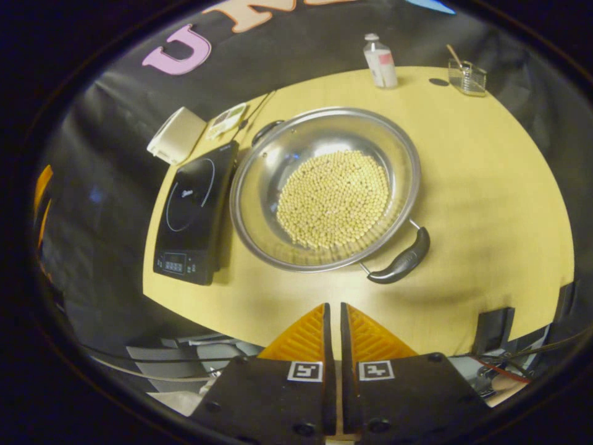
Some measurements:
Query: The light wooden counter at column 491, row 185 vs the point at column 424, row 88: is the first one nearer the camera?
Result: yep
